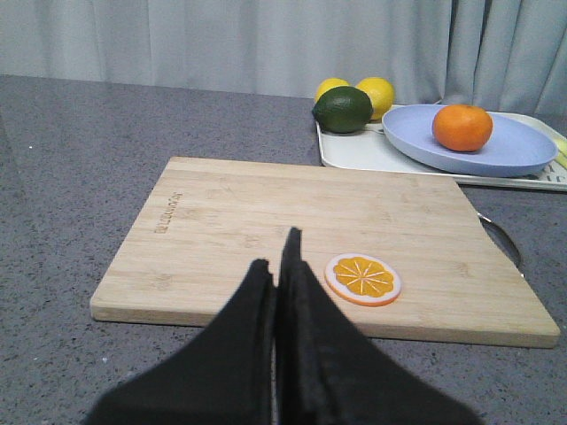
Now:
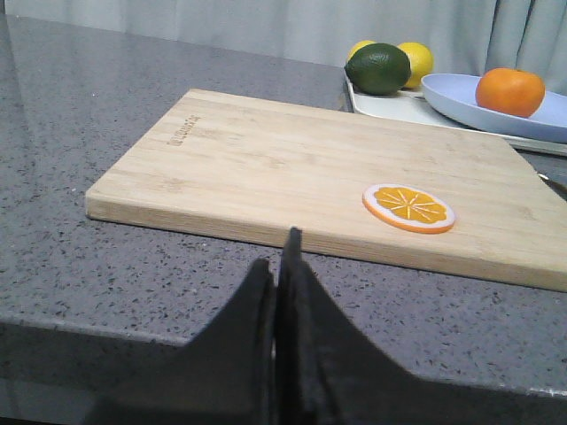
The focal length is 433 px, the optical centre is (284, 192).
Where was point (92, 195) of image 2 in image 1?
[95, 303]
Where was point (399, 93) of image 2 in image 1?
[364, 127]
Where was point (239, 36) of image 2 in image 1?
[213, 78]
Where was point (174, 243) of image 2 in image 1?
[167, 338]
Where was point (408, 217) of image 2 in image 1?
[361, 291]
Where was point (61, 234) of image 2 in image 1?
[74, 340]
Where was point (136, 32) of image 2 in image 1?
[115, 81]
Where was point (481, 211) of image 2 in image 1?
[425, 272]
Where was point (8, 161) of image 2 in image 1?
[18, 265]
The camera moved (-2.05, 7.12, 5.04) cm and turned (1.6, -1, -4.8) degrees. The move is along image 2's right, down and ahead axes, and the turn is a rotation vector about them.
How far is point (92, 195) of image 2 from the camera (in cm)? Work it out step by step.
In image 1: (95, 303)
Lens distortion: small
Without the rotation = (95, 303) rotated by (-1.6, 1, 4.8) degrees = (94, 299)
Parallax in y = 299 − 195 = 104 px
Pixels from centre = 299 − 192 = 107 px
Depth = (focal length × move down − pixels from centre × move ahead) / parallax = (433 × 7.12 − 107 × 5.04) / 104 = (3082.96 − 539.28) / 104 = 2543.68 / 104 = 24.5 cm
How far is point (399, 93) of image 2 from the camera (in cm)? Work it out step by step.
In image 1: (364, 127)
Lens distortion: small
Without the rotation = (364, 127) rotated by (-1.6, 1, 4.8) degrees = (376, 146)
Parallax in y = 146 − 93 = 53 px
Pixels from centre = 146 − 192 = -46 px
Depth = (focal length × move down − pixels from centre × move ahead) / parallax = (433 × 7.12 − (-46) × 5.04) / 53 = (3082.96 − (-231.84)) / 53 = 3314.8 / 53 = 62.5 cm
